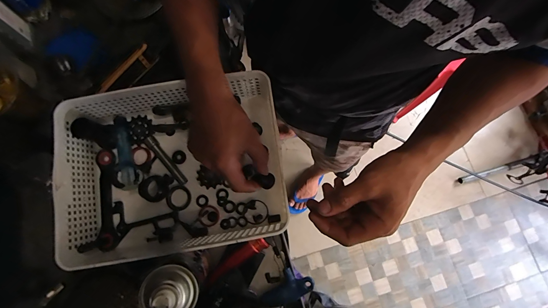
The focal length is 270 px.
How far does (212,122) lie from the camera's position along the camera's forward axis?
0.33 meters

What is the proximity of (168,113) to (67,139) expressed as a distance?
152 mm

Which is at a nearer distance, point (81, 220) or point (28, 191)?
point (81, 220)

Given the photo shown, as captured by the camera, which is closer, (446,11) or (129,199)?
(446,11)

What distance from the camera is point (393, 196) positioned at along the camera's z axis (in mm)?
275

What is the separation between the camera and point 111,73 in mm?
481

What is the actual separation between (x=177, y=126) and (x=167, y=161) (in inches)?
2.45

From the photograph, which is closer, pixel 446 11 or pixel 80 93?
pixel 446 11

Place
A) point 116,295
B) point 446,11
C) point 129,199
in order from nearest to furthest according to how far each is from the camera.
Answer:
1. point 446,11
2. point 116,295
3. point 129,199

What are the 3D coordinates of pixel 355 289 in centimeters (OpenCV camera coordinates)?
(38.1, 63.4, 125.2)

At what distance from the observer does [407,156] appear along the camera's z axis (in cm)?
28.2

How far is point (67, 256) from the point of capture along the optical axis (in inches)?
15.18

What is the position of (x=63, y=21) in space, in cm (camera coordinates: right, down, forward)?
(-43.4, -27.4, 55.2)

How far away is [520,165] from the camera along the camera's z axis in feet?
4.27

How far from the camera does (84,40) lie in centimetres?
50.2

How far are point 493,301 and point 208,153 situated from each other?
160.2 cm

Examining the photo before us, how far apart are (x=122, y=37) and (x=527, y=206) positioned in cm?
183.4

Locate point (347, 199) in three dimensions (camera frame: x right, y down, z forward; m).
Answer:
(0.078, 0.048, 0.281)

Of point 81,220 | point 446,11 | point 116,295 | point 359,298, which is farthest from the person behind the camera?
point 359,298

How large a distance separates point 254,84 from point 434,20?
279 millimetres

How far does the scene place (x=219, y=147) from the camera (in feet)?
1.07

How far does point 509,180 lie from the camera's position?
131.7 cm
